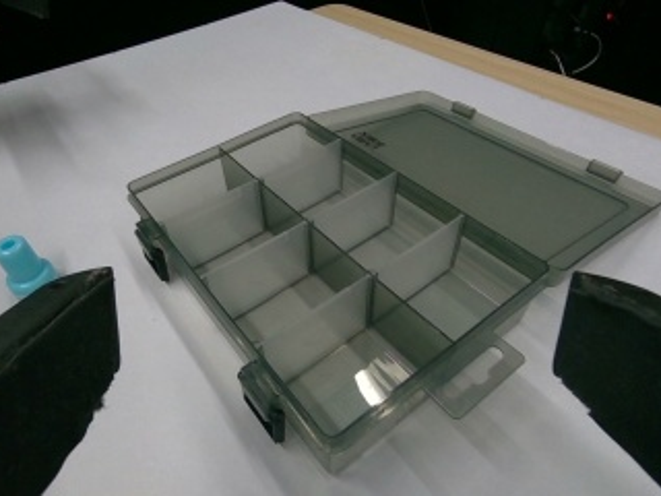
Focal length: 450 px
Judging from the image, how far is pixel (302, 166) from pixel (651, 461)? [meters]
About 0.234 m
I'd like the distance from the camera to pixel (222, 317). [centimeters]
About 19.8 cm
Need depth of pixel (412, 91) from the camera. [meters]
About 0.423 m
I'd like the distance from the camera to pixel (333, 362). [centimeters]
About 22.1 cm
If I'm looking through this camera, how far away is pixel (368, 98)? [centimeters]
About 41.8 cm
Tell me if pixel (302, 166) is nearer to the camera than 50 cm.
Yes
